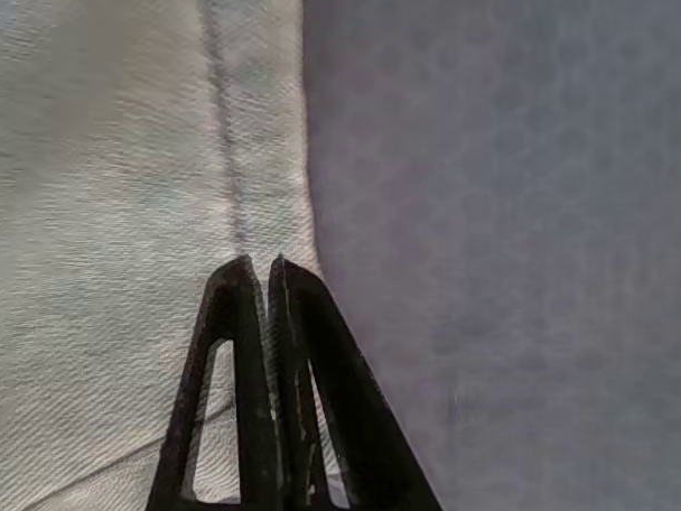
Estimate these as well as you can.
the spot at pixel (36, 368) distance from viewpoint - 4.7 in
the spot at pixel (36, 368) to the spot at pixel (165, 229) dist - 1.3 in
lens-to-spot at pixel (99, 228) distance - 4.7 in
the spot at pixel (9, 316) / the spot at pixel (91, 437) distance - 1.1 in
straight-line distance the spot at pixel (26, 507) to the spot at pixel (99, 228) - 2.2 in
